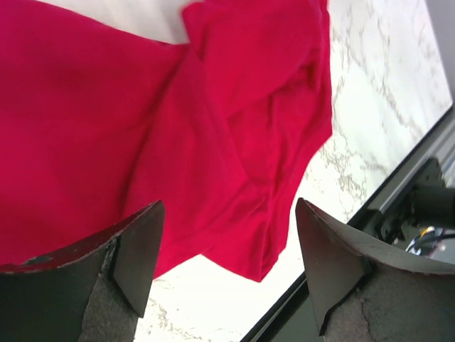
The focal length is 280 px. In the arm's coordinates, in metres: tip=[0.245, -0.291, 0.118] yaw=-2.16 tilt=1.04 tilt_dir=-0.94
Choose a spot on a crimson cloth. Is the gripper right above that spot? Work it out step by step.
Crimson cloth: pixel (119, 121)
Where the gripper would land: (177, 202)
Gap right in the image ≈ -0.044 m
Gap up in the image ≈ 0.062 m
Image right, in the arm's axes = (cos(yaw), sin(yaw)) = (cos(-2.16), sin(-2.16)) = (-0.556, -0.831)
Image up, in the arm's axes = (-sin(yaw), cos(yaw)) = (0.831, -0.556)
Move = gap right × image right + gap up × image up = -0.044 × (-0.556, -0.831) + 0.062 × (0.831, -0.556) = (0.076, 0.002) m
Goal = tip + move = (0.245, -0.291) + (0.076, 0.002) = (0.321, -0.289) m
Length of the move = √(0.076² + 0.002²) = 0.076 m
Lined up (within 0.02 m)? 0.076 ≥ 0.02, so no
